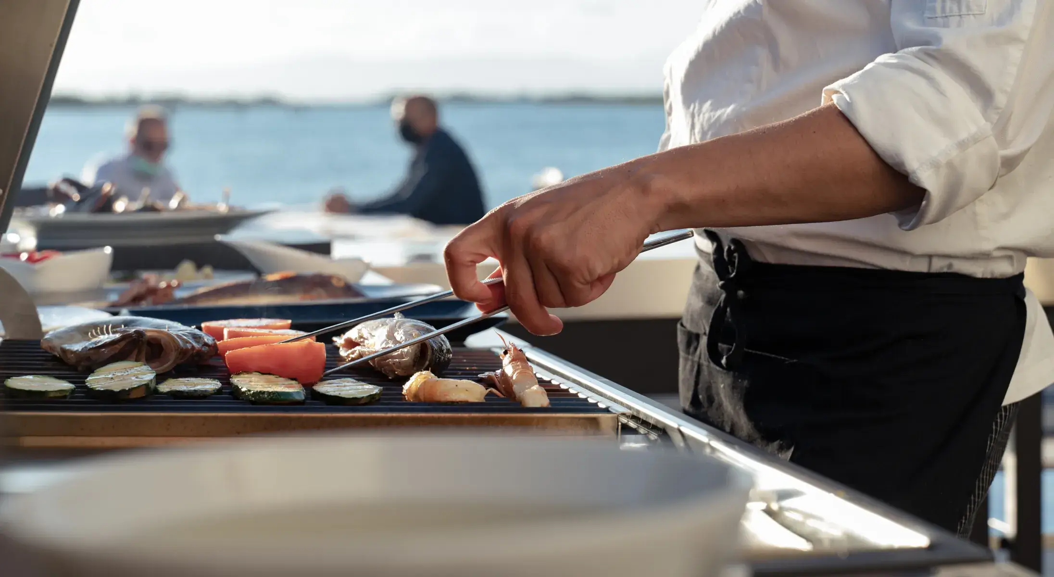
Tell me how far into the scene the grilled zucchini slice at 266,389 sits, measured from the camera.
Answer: about 106.4 cm
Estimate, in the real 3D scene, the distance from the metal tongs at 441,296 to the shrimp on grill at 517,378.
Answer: about 16.7 cm
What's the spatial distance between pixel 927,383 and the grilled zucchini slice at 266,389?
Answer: about 52.9 cm
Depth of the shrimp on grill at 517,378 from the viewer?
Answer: about 109.8 cm
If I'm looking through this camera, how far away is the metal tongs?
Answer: about 124.3 cm
